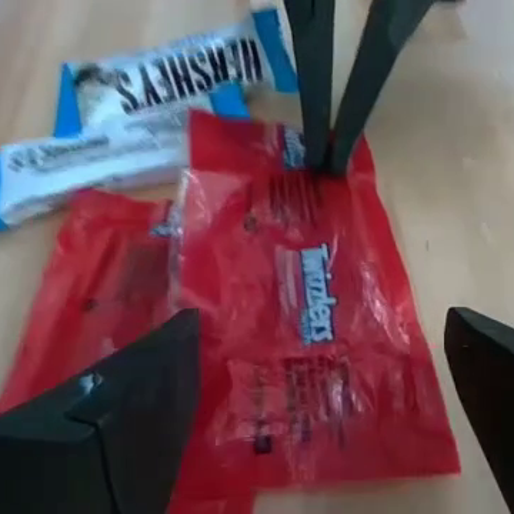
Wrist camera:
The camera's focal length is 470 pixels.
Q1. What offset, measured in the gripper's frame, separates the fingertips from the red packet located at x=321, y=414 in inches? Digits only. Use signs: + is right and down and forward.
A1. [-0.2, 0.6, -0.4]

